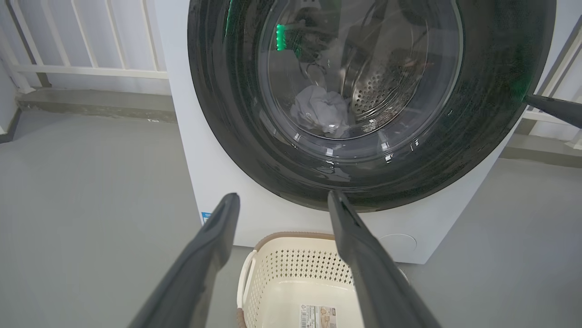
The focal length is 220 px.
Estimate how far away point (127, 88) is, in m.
1.12
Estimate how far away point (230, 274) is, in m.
0.52
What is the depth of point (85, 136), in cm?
99.8
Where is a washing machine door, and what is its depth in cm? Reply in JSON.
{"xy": [218, 114], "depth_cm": 33.7}
